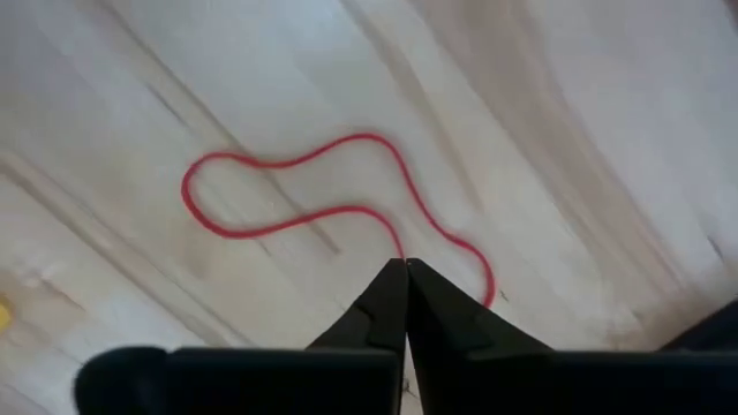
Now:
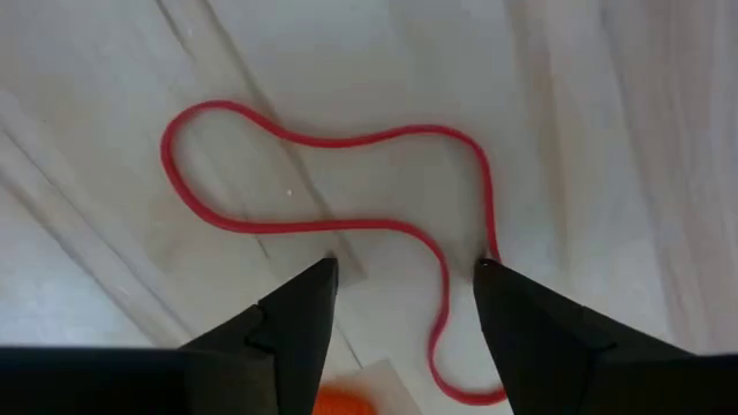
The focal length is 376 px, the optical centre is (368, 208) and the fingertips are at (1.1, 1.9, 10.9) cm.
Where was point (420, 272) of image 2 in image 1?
[376, 237]
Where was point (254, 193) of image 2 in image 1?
[248, 209]
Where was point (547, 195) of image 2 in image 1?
[446, 161]
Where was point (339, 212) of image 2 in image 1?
[308, 209]
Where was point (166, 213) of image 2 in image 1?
[192, 238]
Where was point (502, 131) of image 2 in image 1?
[400, 128]
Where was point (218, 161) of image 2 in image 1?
[220, 194]
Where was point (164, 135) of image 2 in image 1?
[182, 186]
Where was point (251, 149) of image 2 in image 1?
[239, 180]
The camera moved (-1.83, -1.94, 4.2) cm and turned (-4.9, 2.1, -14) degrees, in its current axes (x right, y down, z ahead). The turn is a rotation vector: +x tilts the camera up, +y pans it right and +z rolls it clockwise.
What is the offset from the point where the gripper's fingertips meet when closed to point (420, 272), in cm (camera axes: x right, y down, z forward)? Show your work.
Same point in image 1: (376, 237)
Lens distortion: small
With the camera's turn undone = (376, 237) rotated by (4.9, -2.1, 14) degrees = (359, 204)
Disparity in y = 204 - 272 = -68 px
Pixels from centre = 204 - 208 = -4 px
Depth = (focal length × move down - pixels from centre × move ahead) / disparity = (376 × (-1.94) - (-4) × 4.2) / (-68) = (-729.44 - (-16.8)) / (-68) = -712.64 / (-68) = 10.5 cm
Right of the camera = (x - centre x) × depth / focal length = (420 - 368) × 10.5 / 376 = 1.5 cm
Down from the camera = (y - centre y) × depth / focal length = (272 - 208) × 10.5 / 376 = 1.8 cm
Offset = (right, down, depth) - fingertips = (1.5, 1.8, 10.5) - (1.1, 1.9, 10.9) = (0.4, -0.1, -0.4) cm
If I closed now, would that point be between the fingertips? yes
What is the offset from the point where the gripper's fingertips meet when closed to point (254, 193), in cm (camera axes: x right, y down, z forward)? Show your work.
Same point in image 1: (248, 209)
Lens distortion: small
With the camera's turn undone = (248, 209) rotated by (4.9, -2.1, 14) degrees = (239, 146)
Disparity in y = 146 - 193 = -47 px
Pixels from centre = 146 - 208 = -62 px
Depth = (focal length × move down - pixels from centre × move ahead) / disparity = (376 × (-1.94) - (-62) × 4.2) / (-47) = (-729.44 - (-260.4)) / (-47) = -469.04 / (-47) = 10.0 cm
Right of the camera = (x - centre x) × depth / focal length = (254 - 368) × 10.0 / 376 = -3.0 cm
Down from the camera = (y - centre y) × depth / focal length = (193 - 208) × 10.0 / 376 = -0.4 cm
Offset = (right, down, depth) - fingertips = (-3.0, -0.4, 10.0) - (1.1, 1.9, 10.9) = (-4.1, -2.3, -0.9) cm
If I closed now, would that point be between the fingertips? no
